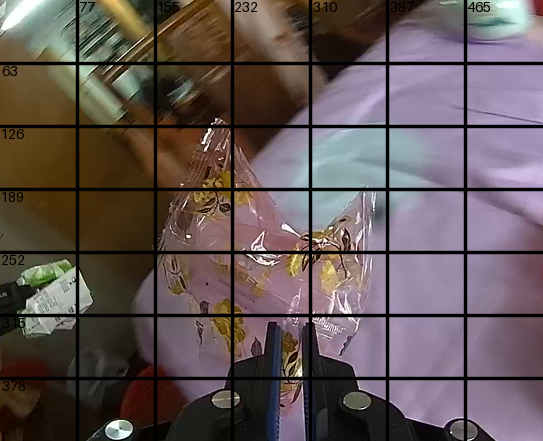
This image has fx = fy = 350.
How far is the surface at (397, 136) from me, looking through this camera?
0.34 metres

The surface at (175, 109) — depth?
3.41 metres

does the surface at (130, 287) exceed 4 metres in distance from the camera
No

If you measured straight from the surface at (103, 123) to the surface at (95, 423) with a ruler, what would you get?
1.35 metres

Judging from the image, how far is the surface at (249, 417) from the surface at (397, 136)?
0.33 metres

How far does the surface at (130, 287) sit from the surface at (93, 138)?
0.79 metres

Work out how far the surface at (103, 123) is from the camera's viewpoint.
1.45 metres

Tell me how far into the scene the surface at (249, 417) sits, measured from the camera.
0.07 metres

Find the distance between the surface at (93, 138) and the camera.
1.44 metres

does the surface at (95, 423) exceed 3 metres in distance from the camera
No

